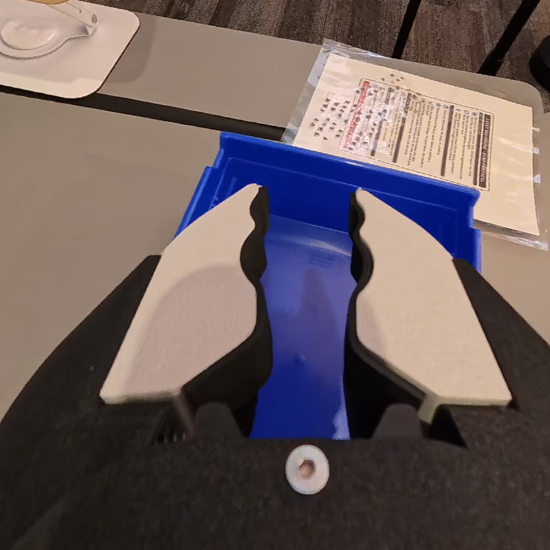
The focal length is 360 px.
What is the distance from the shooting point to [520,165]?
1.269 feet

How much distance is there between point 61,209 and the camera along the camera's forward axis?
0.373 metres

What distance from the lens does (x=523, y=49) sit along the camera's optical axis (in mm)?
1421

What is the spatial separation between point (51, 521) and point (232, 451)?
0.022 metres

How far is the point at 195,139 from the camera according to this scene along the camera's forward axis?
40.0 centimetres

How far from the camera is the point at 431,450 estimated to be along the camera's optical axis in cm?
5.3

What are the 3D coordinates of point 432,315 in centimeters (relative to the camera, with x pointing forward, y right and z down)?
(7.6, 3.4, 0.8)

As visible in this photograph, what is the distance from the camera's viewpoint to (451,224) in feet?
0.958

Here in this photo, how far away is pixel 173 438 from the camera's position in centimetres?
7.0

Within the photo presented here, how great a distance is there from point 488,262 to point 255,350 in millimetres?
359

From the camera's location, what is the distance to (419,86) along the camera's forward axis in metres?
0.427

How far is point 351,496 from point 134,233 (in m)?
0.354

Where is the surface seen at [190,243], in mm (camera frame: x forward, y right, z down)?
(99, -23, -9)

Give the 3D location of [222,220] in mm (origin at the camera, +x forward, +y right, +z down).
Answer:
(106, -15, -17)

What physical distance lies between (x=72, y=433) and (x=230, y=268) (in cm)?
4.3

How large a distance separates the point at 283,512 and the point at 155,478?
1.8cm

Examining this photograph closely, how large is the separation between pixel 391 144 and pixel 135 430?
0.412 metres

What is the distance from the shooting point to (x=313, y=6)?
1514 mm
